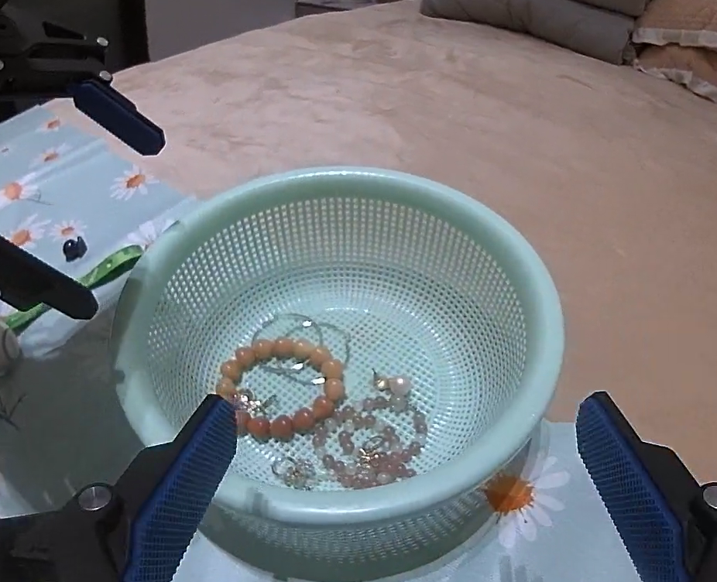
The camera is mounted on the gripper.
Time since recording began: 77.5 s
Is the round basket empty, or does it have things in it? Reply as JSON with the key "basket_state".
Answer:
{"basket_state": "has things in it"}
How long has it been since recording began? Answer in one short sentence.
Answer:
It has been 77.5 seconds since recording began.
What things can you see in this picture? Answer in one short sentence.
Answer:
I can see a mint green basket holding beaded bracelets and other small jewellery, a daisy-print cloth, a green strap, a small dark object, a bed-like surface with cushions, and dark blue gripper fingers.
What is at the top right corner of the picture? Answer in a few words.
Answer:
Cushions or pillows
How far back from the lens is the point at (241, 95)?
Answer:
61.6 centimeters.
